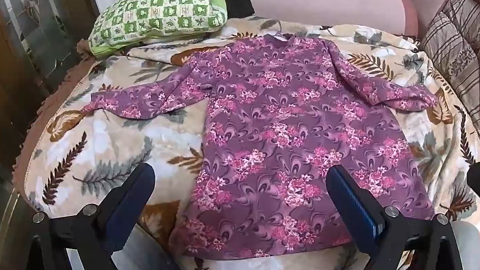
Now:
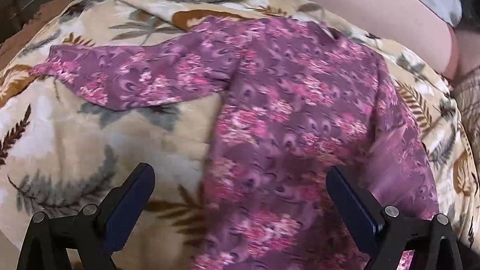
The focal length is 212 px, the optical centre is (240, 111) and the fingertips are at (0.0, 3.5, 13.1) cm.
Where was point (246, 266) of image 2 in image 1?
[235, 186]
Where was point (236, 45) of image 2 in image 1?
[213, 65]
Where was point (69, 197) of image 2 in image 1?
[123, 170]
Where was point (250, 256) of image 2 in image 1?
[237, 179]
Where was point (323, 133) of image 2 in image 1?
[281, 103]
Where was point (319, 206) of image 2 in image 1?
[277, 141]
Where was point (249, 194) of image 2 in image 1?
[229, 141]
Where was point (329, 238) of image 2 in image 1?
[294, 165]
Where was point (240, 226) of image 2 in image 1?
[226, 160]
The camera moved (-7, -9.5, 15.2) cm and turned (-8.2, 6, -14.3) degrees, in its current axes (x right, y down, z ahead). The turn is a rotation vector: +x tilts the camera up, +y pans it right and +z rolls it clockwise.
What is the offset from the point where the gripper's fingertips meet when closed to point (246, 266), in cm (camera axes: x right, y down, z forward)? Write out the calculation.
Match in image 1: (235, 186)
Lens distortion: too large to triangulate
Depth ~ 16.9 cm
Right of the camera ~ 0.6 cm
Down from the camera ~ 15.4 cm
Offset = (right, down, depth) - fingertips = (0.6, 15.4, 16.9) - (0.0, 3.5, 13.1) = (0.6, 11.9, 3.8) cm
Would closing now pinch that exact spot? no
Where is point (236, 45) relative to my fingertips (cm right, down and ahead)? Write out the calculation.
Match in image 1: (213, 65)
Lens distortion: small
Corrected for the turn = (213, 65) rotated by (8.2, -6, 14.3) degrees = (206, 23)
Shift in x = 206 - 236 = -30 px
Pixels from centre = 206 - 240 = -34 px
Depth = (focal length * move right - pixels from centre * move ahead) / shift = (212 * (-7) - (-34) * 15.2) / (-30) = (-1484 - (-516.8)) / (-30) = -967.2 / (-30) = 32.2 cm
Right of the camera ~ -0.6 cm
Down from the camera ~ -10.4 cm
Offset = (right, down, depth) - fingertips = (-0.6, -10.4, 32.2) - (0.0, 3.5, 13.1) = (-0.6, -13.9, 19.1) cm
Would closing now pinch that exact spot? no
